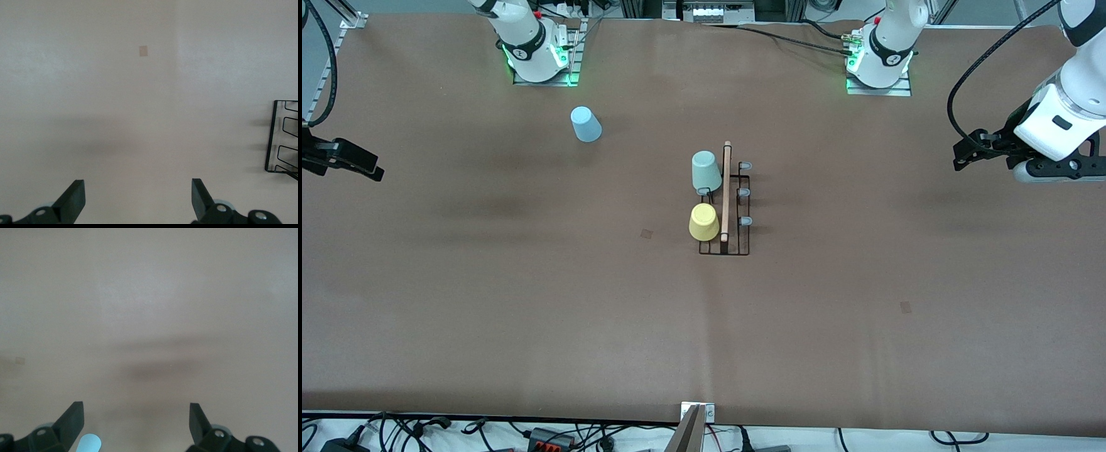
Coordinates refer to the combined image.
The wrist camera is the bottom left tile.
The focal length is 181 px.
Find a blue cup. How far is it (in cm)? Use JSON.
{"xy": [89, 444], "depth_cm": 57.7}
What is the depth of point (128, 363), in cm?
58.9
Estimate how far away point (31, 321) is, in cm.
56.5
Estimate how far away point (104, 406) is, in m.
0.610
